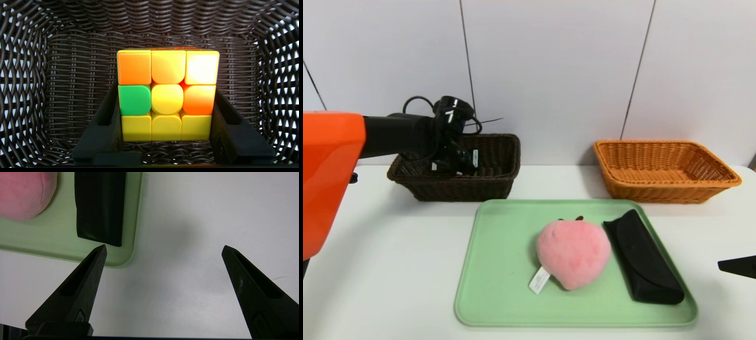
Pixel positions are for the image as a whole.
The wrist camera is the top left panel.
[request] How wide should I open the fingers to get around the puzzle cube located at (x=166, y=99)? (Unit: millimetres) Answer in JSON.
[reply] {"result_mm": 20}
